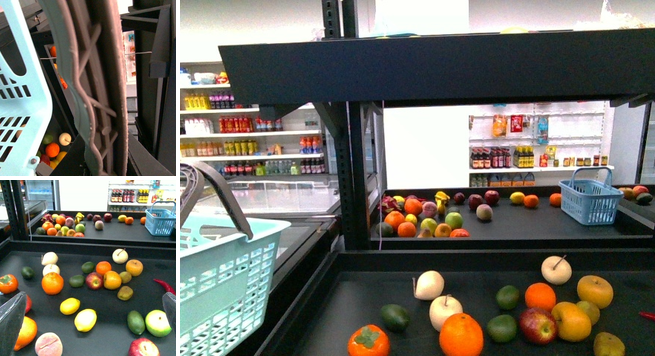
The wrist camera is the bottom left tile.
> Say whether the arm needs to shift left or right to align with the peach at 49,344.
I'd say left.
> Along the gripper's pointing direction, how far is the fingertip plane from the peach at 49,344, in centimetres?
Roughly 19.2 centimetres.
